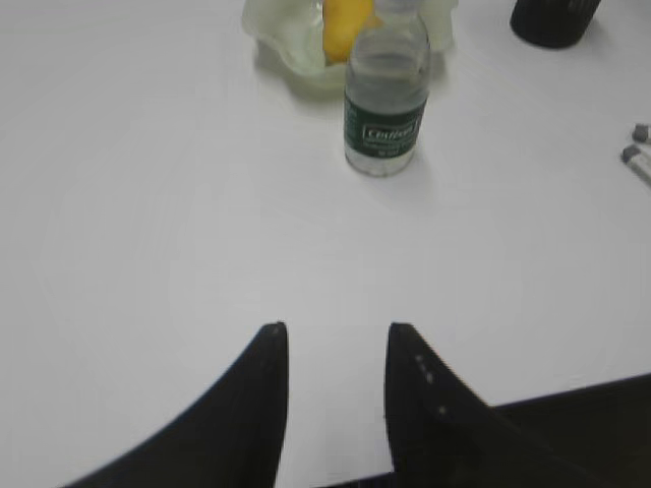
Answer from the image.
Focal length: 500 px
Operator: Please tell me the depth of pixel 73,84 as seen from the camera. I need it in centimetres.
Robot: ~48.9 cm
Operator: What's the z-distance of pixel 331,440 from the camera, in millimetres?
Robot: ~316 mm
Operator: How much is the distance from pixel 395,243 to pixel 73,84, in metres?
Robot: ~0.348 m
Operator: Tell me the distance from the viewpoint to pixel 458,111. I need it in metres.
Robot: ~0.476 m
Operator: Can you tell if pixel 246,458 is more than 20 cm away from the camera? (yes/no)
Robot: no
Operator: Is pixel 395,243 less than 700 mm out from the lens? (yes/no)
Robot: yes
